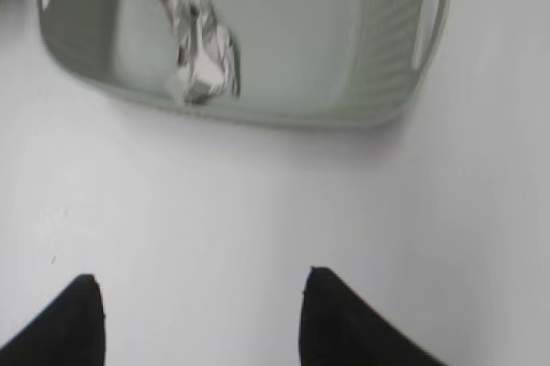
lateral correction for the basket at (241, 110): right
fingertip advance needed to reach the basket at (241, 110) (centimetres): 22.8
